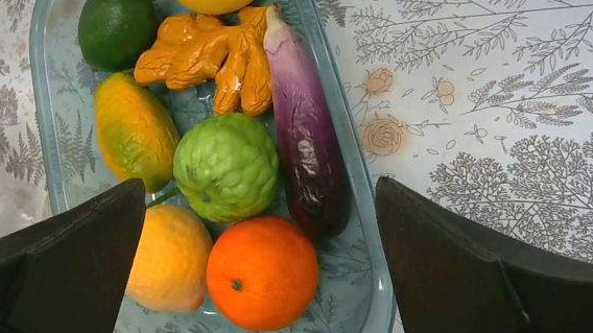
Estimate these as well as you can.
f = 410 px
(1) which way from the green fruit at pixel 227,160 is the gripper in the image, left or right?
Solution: right
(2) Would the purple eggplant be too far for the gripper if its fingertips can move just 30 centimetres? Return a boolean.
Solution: false
